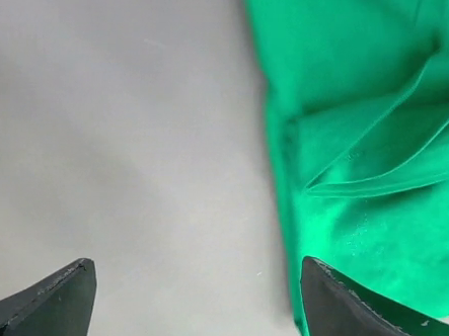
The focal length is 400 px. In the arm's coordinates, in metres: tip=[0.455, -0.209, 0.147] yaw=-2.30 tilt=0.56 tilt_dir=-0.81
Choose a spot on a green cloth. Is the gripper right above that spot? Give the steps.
Green cloth: at (385, 65)
Spot straight below the gripper: (188, 187)
Offset right in the picture: about 0.119 m
Offset up in the picture: about 0.078 m
Picture right, in the arm's axes = (cos(yaw), sin(yaw)) = (cos(-2.30), sin(-2.30)) = (-0.666, -0.746)
Picture up, in the arm's axes = (-sin(yaw), cos(yaw)) = (0.746, -0.666)
Move = offset right * picture right + offset up * picture up = 0.119 * (-0.666, -0.746) + 0.078 * (0.746, -0.666) = (-0.021, -0.141) m
Target = tip + move = (0.455, -0.209) + (-0.021, -0.141) = (0.434, -0.350) m
Length of the move = sqrt((-0.021)^2 + (-0.141)^2) = 0.143 m
Lined up (within 0.02 m)? 0.143 >= 0.02, so no
